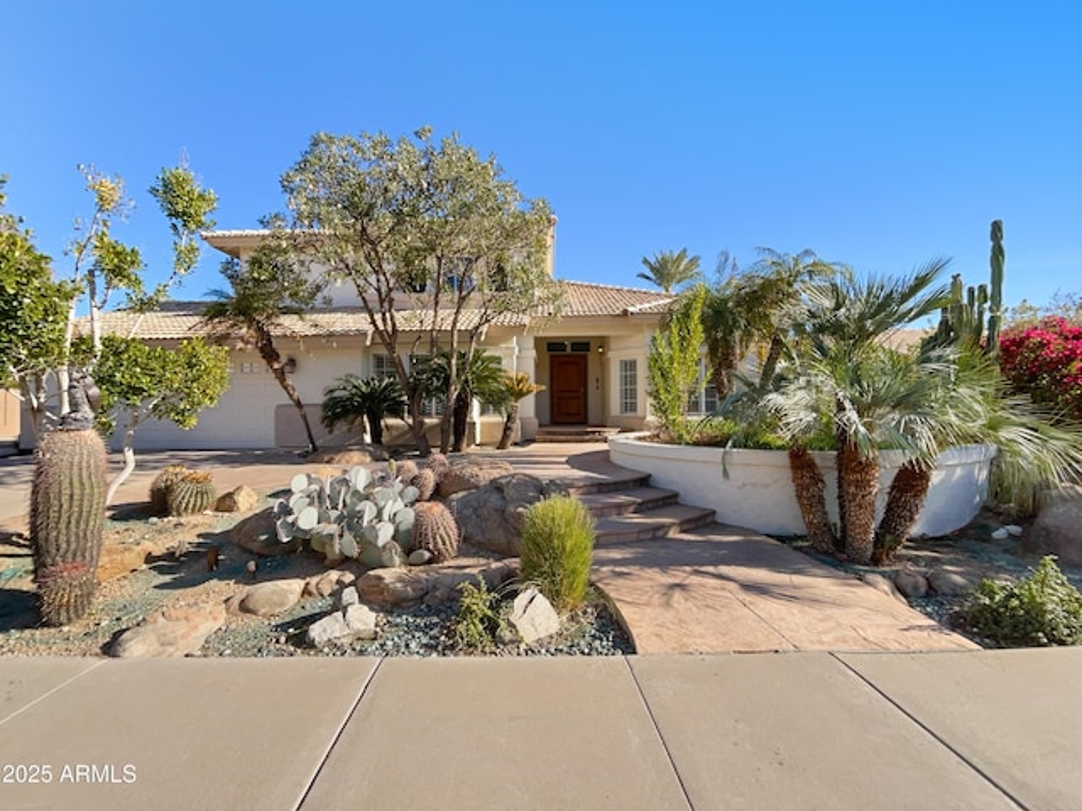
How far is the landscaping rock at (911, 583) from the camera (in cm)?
531.2
